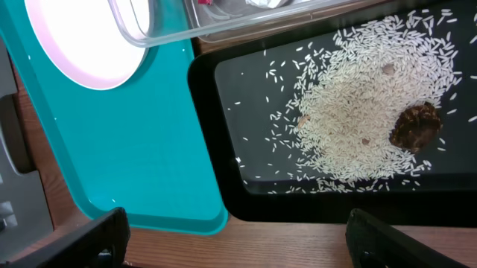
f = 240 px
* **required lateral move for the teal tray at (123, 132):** left
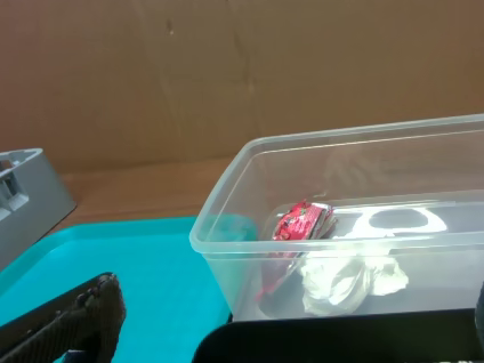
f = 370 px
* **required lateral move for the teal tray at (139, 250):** left
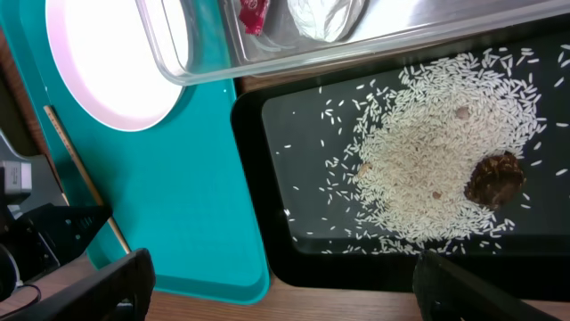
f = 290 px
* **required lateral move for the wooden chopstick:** left
